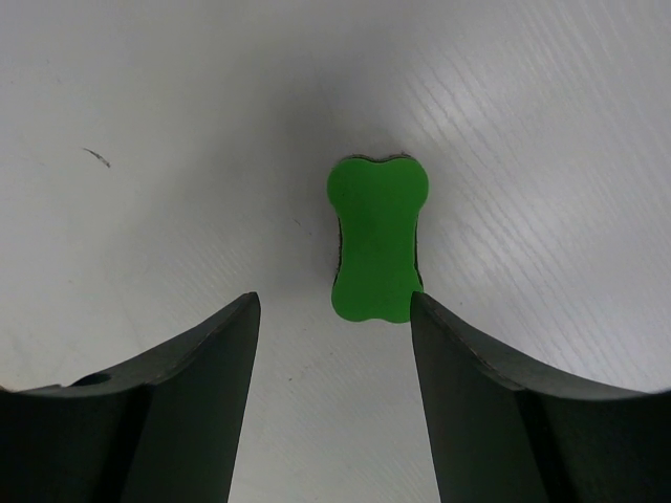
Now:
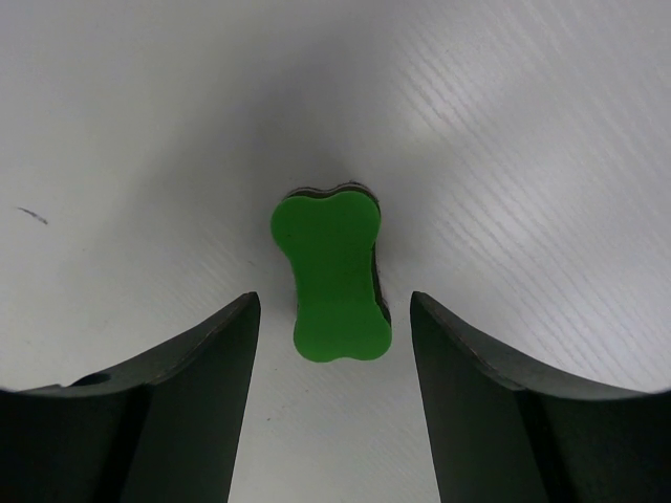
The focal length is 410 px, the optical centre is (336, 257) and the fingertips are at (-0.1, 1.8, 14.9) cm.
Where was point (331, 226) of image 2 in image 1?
[383, 190]
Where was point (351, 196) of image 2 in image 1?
[405, 163]
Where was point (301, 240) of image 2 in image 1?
[353, 200]
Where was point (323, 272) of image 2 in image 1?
[369, 234]
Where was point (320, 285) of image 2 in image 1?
[364, 246]
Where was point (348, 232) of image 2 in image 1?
[398, 196]
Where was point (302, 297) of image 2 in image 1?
[346, 256]
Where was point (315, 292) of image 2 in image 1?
[357, 253]
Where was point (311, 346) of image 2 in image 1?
[346, 305]
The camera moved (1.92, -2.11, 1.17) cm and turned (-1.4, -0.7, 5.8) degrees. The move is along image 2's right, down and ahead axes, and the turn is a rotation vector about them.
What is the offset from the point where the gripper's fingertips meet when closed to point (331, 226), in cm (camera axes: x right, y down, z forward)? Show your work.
Match in image 1: (383, 190)
Lens distortion: small
With the camera's turn undone = (383, 190) rotated by (1.4, 0.7, -5.8) degrees = (381, 175)
Shift in y = 175 - 226 = -51 px
Pixels from centre = 175 - 257 = -82 px
Depth = (focal length * move down - pixels from centre * move ahead) / shift = (410 * (-2.11) - (-82) * 1.17) / (-51) = (-865.1 - (-95.94)) / (-51) = -769.16 / (-51) = 15.1 cm
Right of the camera = (x - centre x) * depth / focal length = (331 - 336) * 15.1 / 410 = -0.2 cm
Down from the camera = (y - centre y) * depth / focal length = (226 - 257) * 15.1 / 410 = -1.1 cm
From the fingertips = (right, down, depth) - fingertips = (-0.2, -1.1, 15.1) - (-0.1, 1.8, 14.9) = (-0.1, -2.9, 0.2) cm
Between the fingers? no
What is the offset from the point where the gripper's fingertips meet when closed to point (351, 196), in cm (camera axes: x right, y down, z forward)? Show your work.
Match in image 1: (405, 163)
Lens distortion: small
With the camera's turn undone = (405, 163) rotated by (1.4, 0.7, -5.8) degrees = (400, 145)
Shift in y = 145 - 196 = -51 px
Pixels from centre = 145 - 257 = -112 px
Depth = (focal length * move down - pixels from centre * move ahead) / shift = (410 * (-2.11) - (-112) * 1.17) / (-51) = (-865.1 - (-131.04)) / (-51) = -734.06 / (-51) = 14.4 cm
Right of the camera = (x - centre x) * depth / focal length = (351 - 336) * 14.4 / 410 = 0.5 cm
Down from the camera = (y - centre y) * depth / focal length = (196 - 257) * 14.4 / 410 = -2.1 cm
From the fingertips = (right, down, depth) - fingertips = (0.5, -2.1, 14.4) - (-0.1, 1.8, 14.9) = (0.6, -3.9, -0.5) cm
Between the fingers? no
